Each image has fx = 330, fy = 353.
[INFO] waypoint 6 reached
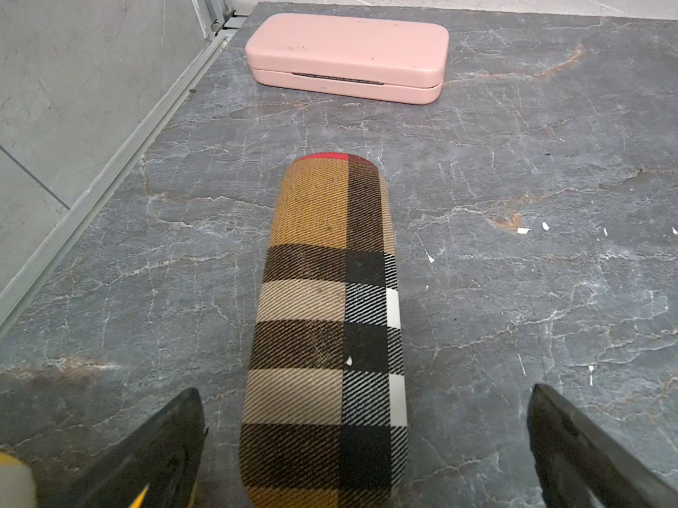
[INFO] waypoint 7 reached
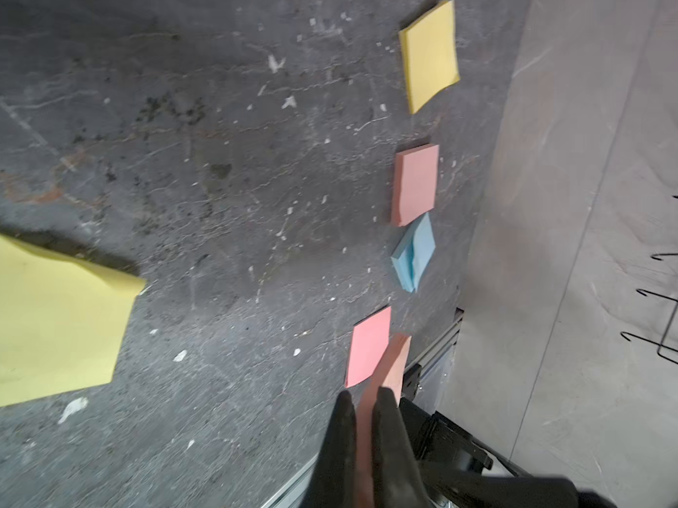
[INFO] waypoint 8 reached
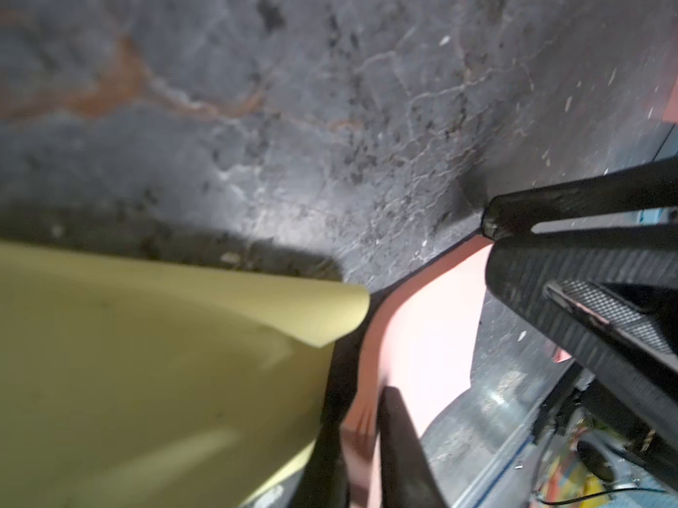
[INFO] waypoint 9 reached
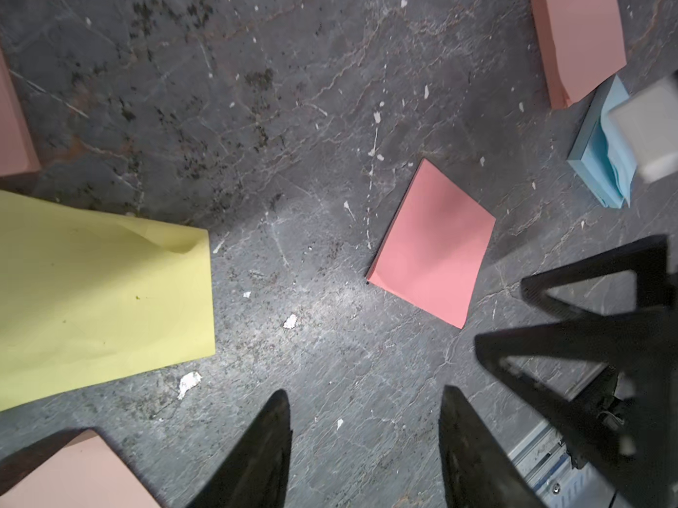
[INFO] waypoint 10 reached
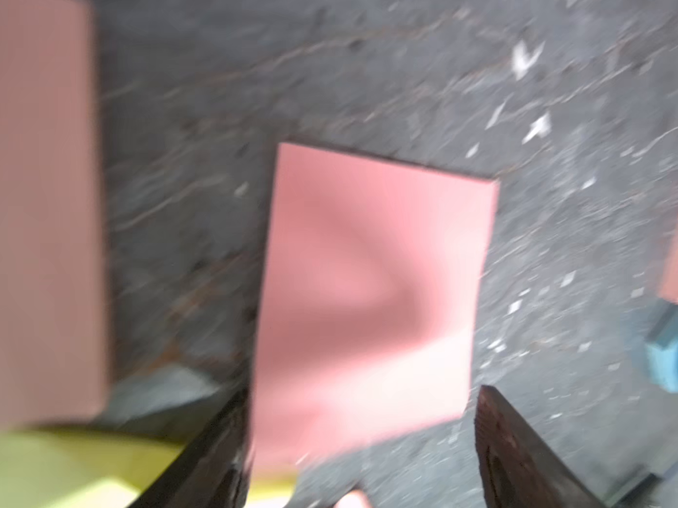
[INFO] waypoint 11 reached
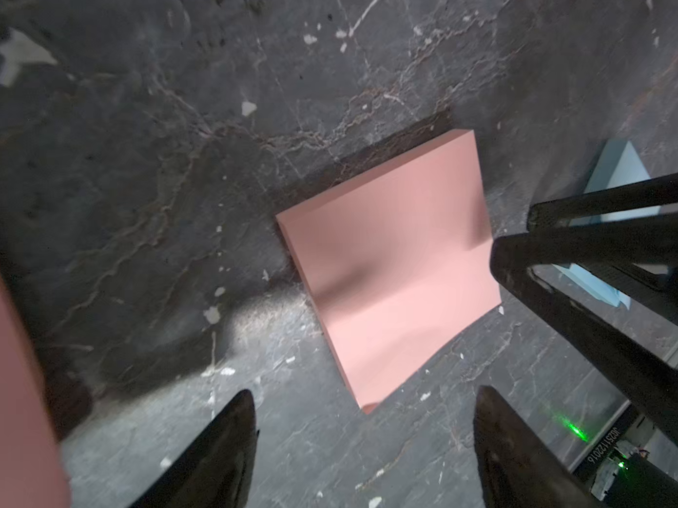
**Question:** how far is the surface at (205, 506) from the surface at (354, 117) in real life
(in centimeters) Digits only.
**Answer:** 10.0

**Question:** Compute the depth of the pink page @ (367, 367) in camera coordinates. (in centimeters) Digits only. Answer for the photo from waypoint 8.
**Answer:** 8.4

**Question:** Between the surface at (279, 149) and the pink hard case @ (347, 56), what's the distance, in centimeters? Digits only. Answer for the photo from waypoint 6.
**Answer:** 8.6

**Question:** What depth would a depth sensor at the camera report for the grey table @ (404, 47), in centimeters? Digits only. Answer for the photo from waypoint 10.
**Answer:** 7.8

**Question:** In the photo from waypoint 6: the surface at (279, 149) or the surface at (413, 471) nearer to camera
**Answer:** surface at (413, 471)

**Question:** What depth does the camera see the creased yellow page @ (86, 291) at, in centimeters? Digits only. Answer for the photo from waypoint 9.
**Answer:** 13.6

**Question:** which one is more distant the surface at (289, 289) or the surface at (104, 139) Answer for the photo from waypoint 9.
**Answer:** surface at (289, 289)

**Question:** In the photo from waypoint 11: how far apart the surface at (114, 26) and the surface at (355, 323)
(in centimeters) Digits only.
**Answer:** 10.0

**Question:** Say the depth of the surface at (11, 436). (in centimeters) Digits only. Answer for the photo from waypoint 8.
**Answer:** 4.9

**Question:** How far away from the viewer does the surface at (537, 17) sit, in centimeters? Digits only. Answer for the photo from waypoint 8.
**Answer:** 7.7

